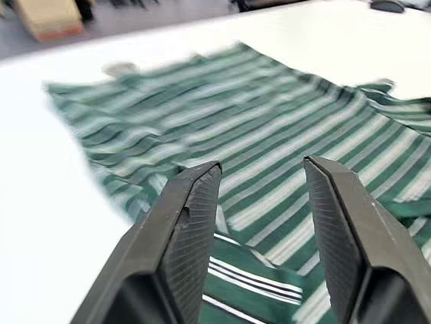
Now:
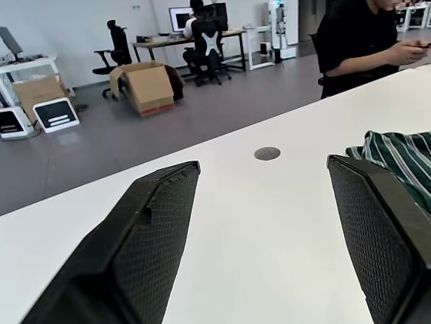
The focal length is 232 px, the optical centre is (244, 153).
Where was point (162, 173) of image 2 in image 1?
on the gripper
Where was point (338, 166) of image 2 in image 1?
on the gripper
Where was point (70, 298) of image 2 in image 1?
on the gripper
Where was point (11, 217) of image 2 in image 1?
out of view
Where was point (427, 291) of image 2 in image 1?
on the gripper
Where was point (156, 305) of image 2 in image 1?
on the gripper
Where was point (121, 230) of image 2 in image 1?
on the gripper
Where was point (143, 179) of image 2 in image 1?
on the gripper
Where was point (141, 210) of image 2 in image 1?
on the gripper
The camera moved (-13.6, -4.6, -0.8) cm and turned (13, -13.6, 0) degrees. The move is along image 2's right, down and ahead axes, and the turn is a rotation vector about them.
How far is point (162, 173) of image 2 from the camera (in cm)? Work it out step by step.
Same point in image 1: it moves with the camera, so can't triangulate
Depth by eye: about 7.7 cm
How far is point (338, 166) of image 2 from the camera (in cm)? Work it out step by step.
Same point in image 1: it moves with the camera, so can't triangulate
Depth by eye: about 8.9 cm
